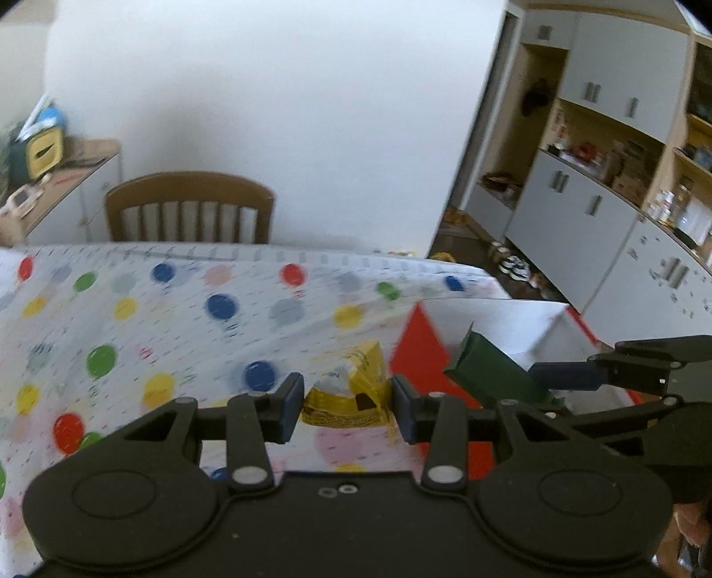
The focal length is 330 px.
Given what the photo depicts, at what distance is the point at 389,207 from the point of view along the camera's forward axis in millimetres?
1255

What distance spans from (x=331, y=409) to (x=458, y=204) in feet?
10.230

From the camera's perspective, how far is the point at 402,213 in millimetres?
1285

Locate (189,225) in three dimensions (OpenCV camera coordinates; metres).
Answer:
(-0.421, -0.205, 0.788)

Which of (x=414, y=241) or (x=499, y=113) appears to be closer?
(x=414, y=241)

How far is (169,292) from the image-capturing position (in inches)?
16.53

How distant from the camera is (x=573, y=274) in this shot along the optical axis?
179.1 cm

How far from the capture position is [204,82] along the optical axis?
2.598ft

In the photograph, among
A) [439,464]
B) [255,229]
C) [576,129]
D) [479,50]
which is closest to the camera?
[439,464]

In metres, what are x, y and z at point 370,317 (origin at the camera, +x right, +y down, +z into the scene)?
(0.029, 0.020, 0.469)

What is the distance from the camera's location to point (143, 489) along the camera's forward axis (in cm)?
4.8

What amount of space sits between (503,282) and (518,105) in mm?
1646

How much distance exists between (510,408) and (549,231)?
237.0cm

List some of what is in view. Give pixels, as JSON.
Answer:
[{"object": "yellow snack packet", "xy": [352, 391]}]

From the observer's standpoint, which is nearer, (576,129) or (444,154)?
(444,154)

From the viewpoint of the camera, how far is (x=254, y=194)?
0.725m

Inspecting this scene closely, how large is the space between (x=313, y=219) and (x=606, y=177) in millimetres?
2065

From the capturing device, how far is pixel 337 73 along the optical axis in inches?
34.54
